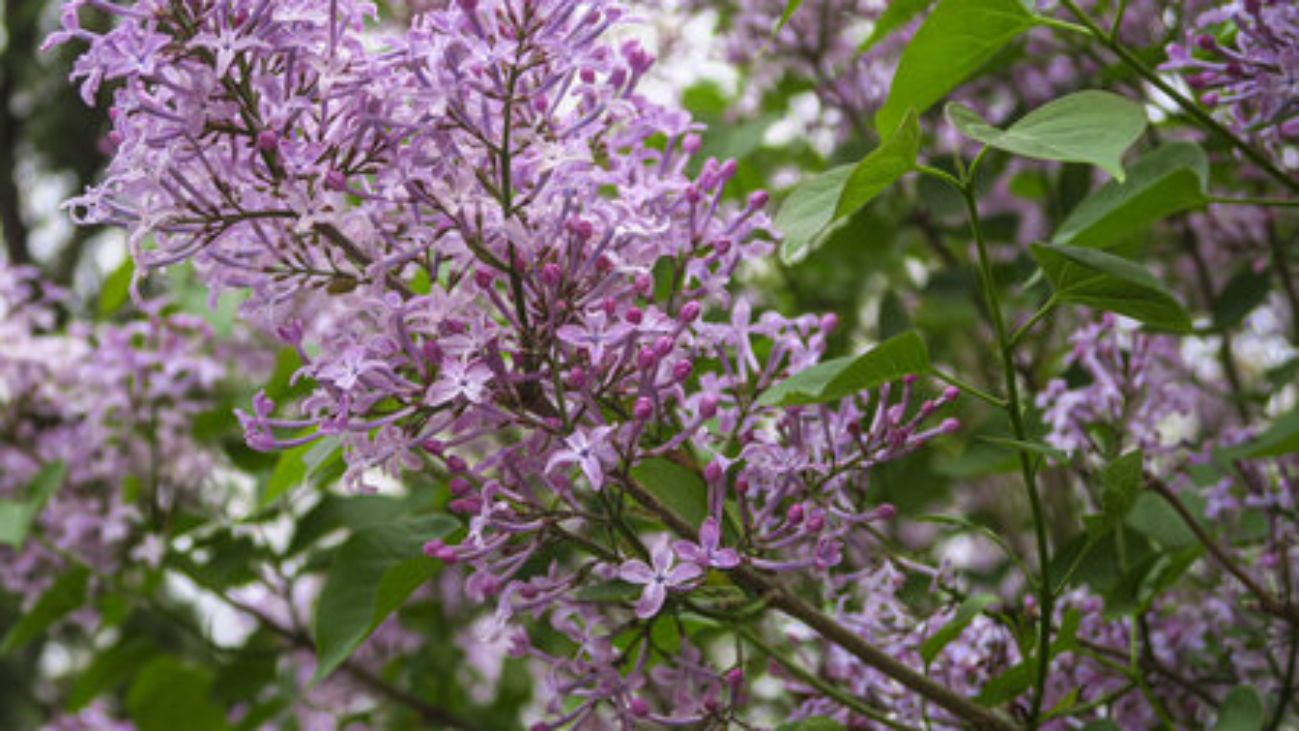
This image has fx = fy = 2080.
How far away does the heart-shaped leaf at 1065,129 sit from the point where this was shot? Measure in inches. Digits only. 21.5
